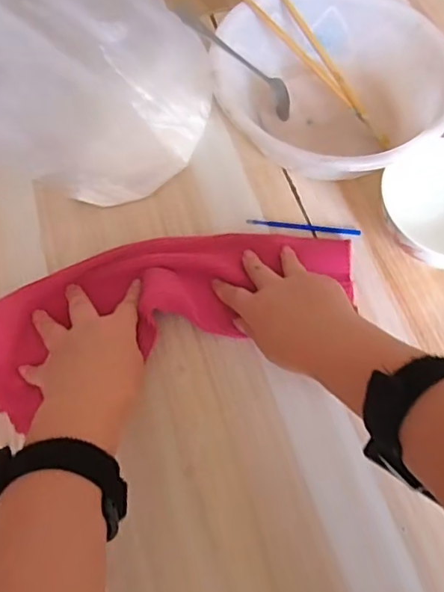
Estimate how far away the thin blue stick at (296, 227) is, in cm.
54.0
